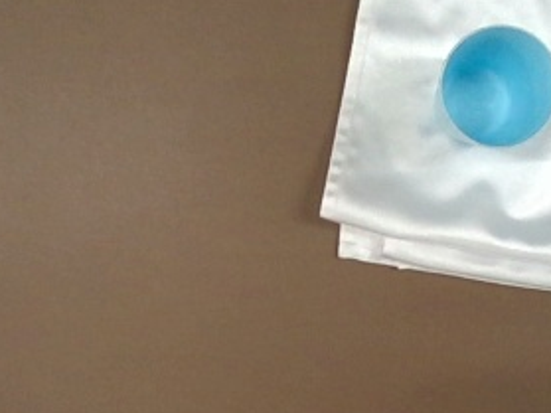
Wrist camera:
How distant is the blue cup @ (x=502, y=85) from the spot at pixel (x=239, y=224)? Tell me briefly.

That's roughly 21.4 centimeters.

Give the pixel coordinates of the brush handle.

I can't find the brush handle in this picture.

